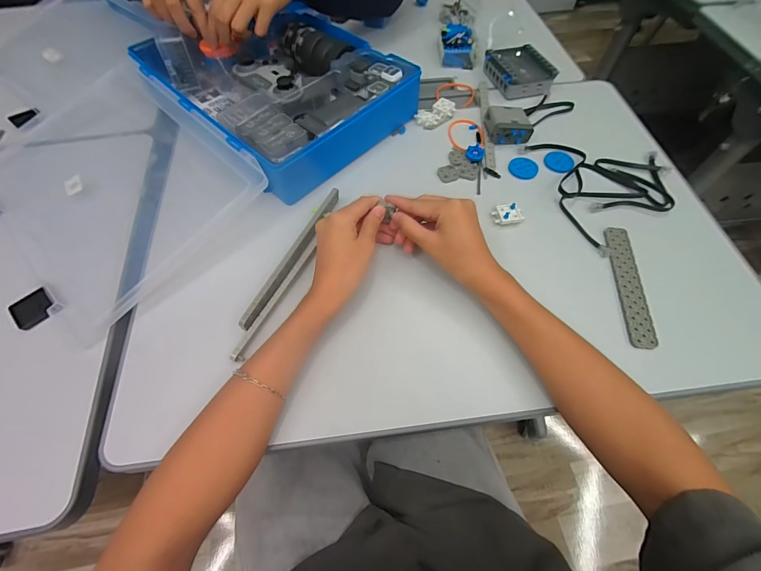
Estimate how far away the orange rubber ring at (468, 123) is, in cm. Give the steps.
Opposite edges: (447, 136), (484, 136)
Real size ~ 5.4 cm
Size in the image = 484 - 447 = 37 px
Focal length ~ 340 px
Distance = focal length * real size / size in the image = 340 * 5.4 / 37 = 49.6 cm
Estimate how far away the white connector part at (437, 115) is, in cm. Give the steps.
Opposite edges: (417, 124), (454, 103)
Real size ~ 6.5 cm
Size in the image = sqrt((454 - 417)**2 + (124 - 103)**2) = 43 px
Distance = focal length * real size / size in the image = 340 * 6.5 / 43 = 51.4 cm
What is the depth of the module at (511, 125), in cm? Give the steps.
Opposite edges: (483, 124), (532, 124)
Real size ~ 7.1 cm
Size in the image = 532 - 483 = 49 px
Distance = focal length * real size / size in the image = 340 * 7.1 / 49 = 49.3 cm
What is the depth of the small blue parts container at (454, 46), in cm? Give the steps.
Opposite edges: (456, 23), (456, 68)
Real size ~ 7.7 cm
Size in the image = 68 - 23 = 45 px
Distance = focal length * real size / size in the image = 340 * 7.7 / 45 = 58.2 cm
